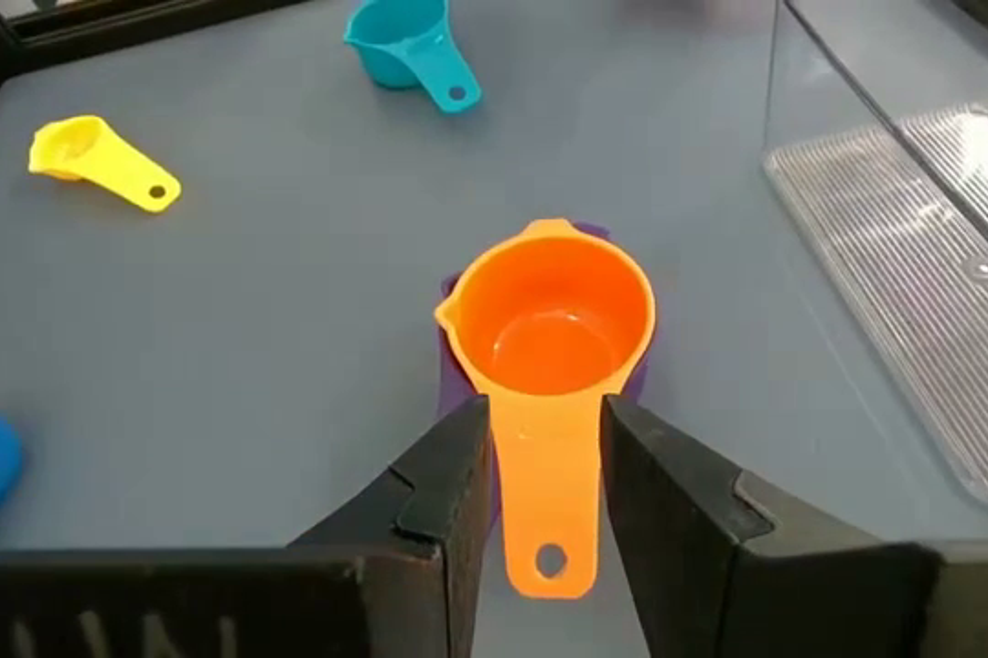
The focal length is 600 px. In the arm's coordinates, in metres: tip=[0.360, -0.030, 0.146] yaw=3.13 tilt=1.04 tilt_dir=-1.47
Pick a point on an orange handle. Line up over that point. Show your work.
Orange handle: pixel (546, 521)
Spot straight below the gripper: (602, 618)
Error right in the image ≈ -0.013 m
Error up in the image ≈ 0.016 m
Image right, in the arm's axes = (cos(yaw), sin(yaw)) = (cos(3.13), sin(3.13)) = (-1.000, 0.012)
Image up, in the arm's axes = (-sin(yaw), cos(yaw)) = (-0.012, -1.000)
Move = error right × image right + error up × image up = -0.013 × (-1.000, 0.012) + 0.016 × (-0.012, -1.000) = (0.013, -0.016) m
Goal = tip + move = (0.360, -0.030) + (0.013, -0.016) = (0.373, -0.046) m
Distance to move = √(0.013² + (-0.016)²) = 0.021 m
Lined up to begin with (within 0.02 m)? 0.021 ≥ 0.02, so no
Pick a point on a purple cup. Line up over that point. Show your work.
Purple cup: pixel (456, 381)
Spot straight below the gripper: (602, 618)
Error right in the image ≈ -0.044 m
Error up in the image ≈ 0.070 m
Image right, in the arm's axes = (cos(yaw), sin(yaw)) = (cos(3.13), sin(3.13)) = (-1.000, 0.012)
Image up, in the arm's axes = (-sin(yaw), cos(yaw)) = (-0.012, -1.000)
Move = error right × image right + error up × image up = -0.044 × (-1.000, 0.012) + 0.070 × (-0.012, -1.000) = (0.043, -0.071) m
Goal = tip + move = (0.360, -0.030) + (0.043, -0.071) = (0.403, -0.101) m
Distance to move = √(0.043² + (-0.071)²) = 0.083 m
Lined up to begin with (within 0.02 m)? 0.083 ≥ 0.02, so no
